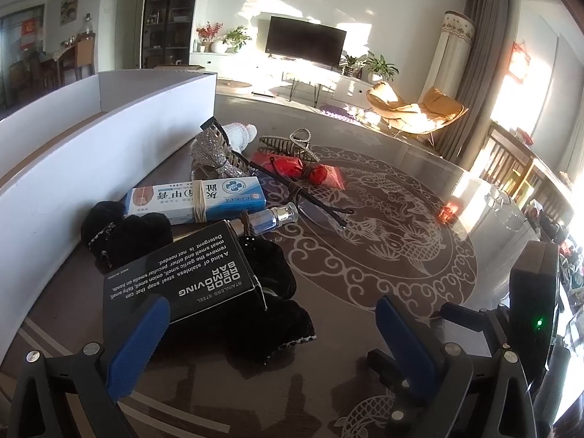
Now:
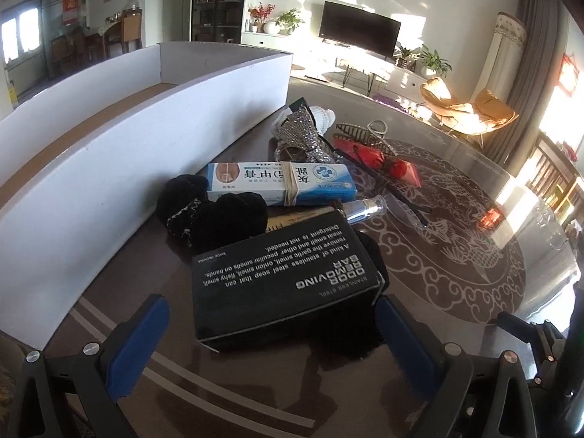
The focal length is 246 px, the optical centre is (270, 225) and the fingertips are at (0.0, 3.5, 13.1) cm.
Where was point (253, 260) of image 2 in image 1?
[148, 273]
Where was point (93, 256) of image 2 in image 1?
[33, 280]
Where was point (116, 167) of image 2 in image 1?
[45, 198]
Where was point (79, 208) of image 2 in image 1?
[16, 237]
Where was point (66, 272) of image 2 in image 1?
[12, 295]
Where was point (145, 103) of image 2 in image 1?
[70, 136]
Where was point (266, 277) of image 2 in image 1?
[156, 288]
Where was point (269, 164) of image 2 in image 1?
[180, 185]
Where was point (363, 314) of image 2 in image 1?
[264, 318]
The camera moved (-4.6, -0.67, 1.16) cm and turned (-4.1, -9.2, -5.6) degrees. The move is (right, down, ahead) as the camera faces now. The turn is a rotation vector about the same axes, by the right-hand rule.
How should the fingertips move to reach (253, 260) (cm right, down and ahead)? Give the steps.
Match in image 1: (148, 273)
Lens distortion: too large to triangulate
Depth ≈ 14.0 cm
Right of the camera = (x − centre x) × depth / focal length = (253 − 270) × 14.0 / 246 = -1.0 cm
Down from the camera = (y − centre y) × depth / focal length = (260 − 225) × 14.0 / 246 = 2.0 cm
From the fingertips = (right, down, depth) − fingertips = (-1.0, 2.0, 14.0) − (0.0, 3.5, 13.1) = (-1.0, -1.5, 0.9) cm
Between the fingers? maybe
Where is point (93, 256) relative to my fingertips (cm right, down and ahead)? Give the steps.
Match in image 1: (33, 280)
Lens distortion: too large to triangulate
Depth ≈ 15.3 cm
Right of the camera ≈ -13.7 cm
Down from the camera ≈ 2.4 cm
From the fingertips = (right, down, depth) − fingertips = (-13.7, 2.4, 15.3) − (0.0, 3.5, 13.1) = (-13.7, -1.1, 2.2) cm
Between the fingers? no
